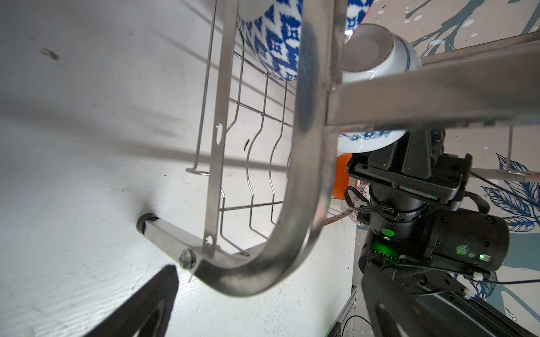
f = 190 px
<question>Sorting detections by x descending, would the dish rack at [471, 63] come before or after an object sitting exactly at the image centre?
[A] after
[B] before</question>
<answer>[B]</answer>
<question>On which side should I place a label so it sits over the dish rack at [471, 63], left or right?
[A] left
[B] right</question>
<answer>[B]</answer>
